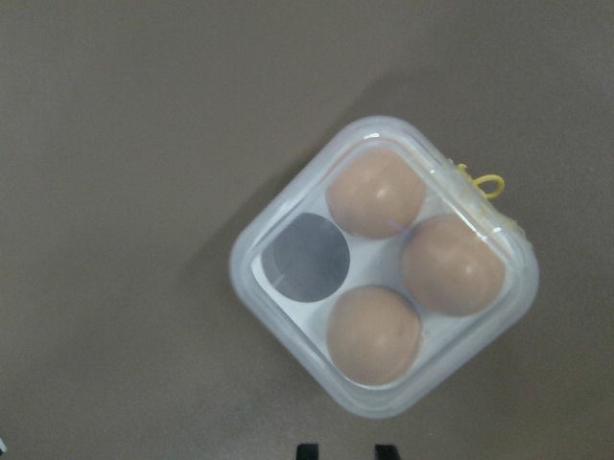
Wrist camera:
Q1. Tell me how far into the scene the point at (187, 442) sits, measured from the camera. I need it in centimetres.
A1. It's about 26.3 cm away.

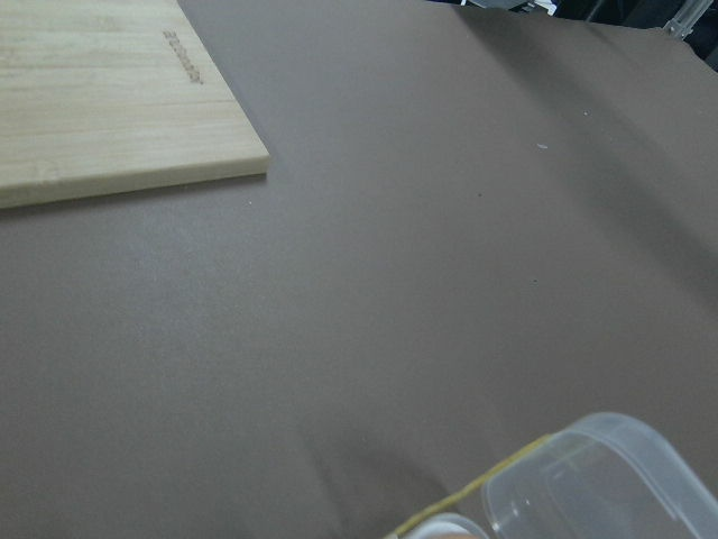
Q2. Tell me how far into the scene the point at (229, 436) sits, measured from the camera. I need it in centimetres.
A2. It's about 28.2 cm away.

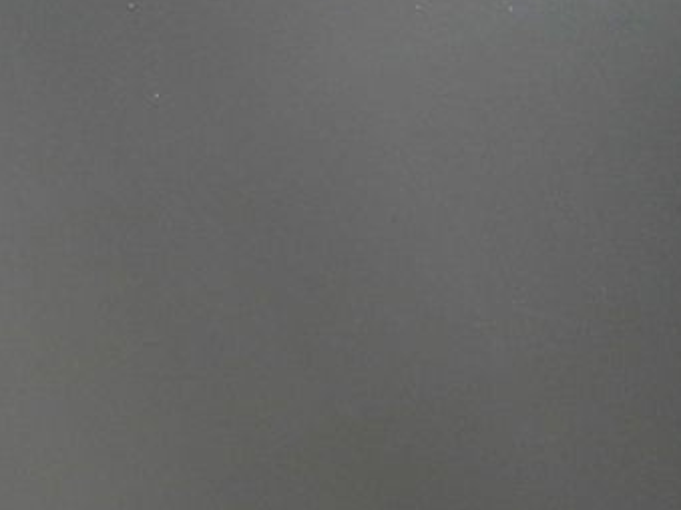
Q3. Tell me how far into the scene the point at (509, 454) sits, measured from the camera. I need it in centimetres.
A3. It's about 46.4 cm away.

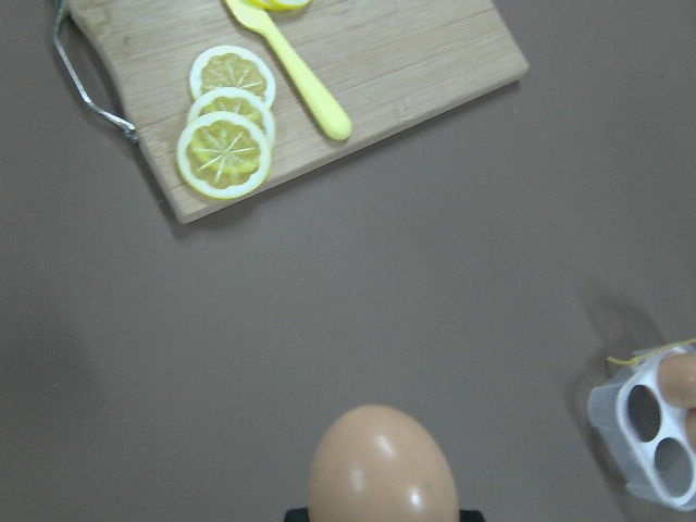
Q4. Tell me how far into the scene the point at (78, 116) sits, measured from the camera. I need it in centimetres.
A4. It's about 32.5 cm away.

